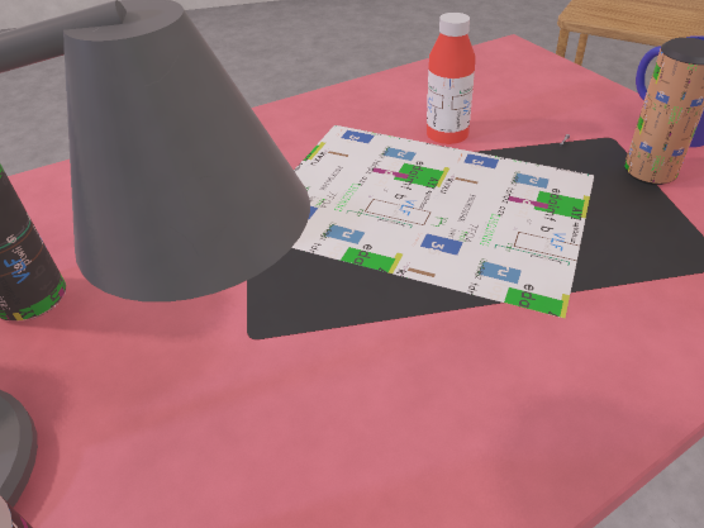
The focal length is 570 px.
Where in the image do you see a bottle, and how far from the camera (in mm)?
(451, 81), 580 mm

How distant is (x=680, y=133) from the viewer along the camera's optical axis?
0.510 metres

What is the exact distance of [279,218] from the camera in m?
0.240

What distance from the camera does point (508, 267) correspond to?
48.0 cm

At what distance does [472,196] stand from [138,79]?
0.407 meters

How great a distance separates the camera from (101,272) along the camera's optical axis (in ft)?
0.766

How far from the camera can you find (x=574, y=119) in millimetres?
658

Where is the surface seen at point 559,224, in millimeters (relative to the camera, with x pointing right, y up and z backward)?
(194, 37, -518)

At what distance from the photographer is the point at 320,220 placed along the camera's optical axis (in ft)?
1.774

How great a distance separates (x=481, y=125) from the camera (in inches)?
25.83

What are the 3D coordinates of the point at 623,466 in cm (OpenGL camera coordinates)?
(17.0, -12.6, -34.7)

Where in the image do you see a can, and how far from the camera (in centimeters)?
[672,109], 49.7 centimeters

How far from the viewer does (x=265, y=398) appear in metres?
0.402
